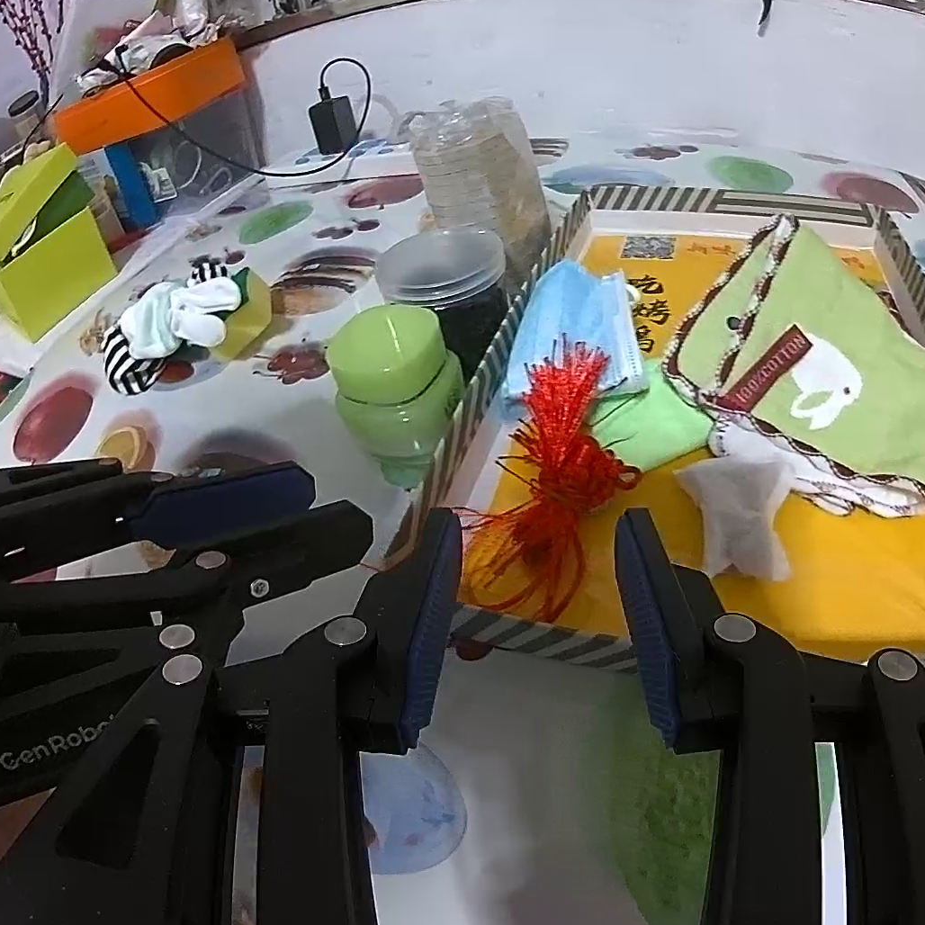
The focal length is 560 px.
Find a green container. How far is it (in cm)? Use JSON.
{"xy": [393, 368], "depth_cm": 21.9}
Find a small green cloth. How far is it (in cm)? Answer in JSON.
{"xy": [649, 428], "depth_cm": 23.1}
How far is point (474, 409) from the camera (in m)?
0.24
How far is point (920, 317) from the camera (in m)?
0.26
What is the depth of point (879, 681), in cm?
6.1
